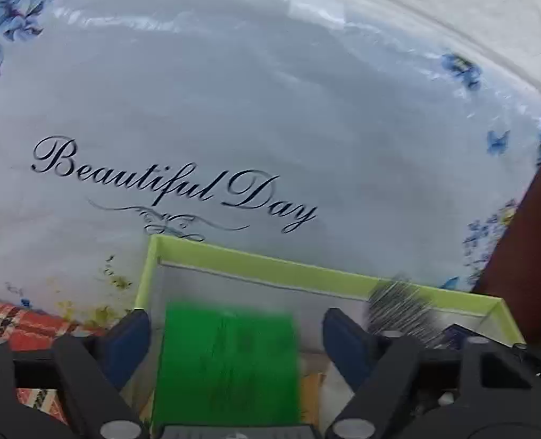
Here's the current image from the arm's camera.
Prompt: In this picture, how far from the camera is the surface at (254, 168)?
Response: 0.22 m or so.

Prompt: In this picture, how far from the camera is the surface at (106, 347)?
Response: 0.10 m or so.

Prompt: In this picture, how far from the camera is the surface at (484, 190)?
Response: 0.24 m or so.

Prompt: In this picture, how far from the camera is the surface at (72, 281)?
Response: 0.25 m or so.

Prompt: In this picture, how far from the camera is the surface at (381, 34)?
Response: 0.19 m or so.

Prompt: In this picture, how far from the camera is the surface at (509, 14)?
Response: 0.20 m or so.

